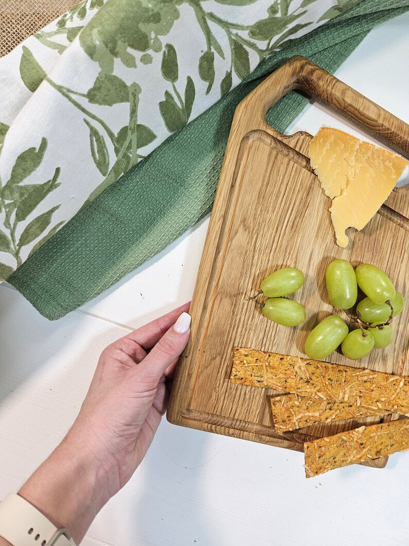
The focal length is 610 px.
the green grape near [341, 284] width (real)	1.8 cm
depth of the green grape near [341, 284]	37.5 cm
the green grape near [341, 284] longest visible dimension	3.0 cm
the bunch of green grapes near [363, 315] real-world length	6.7 cm
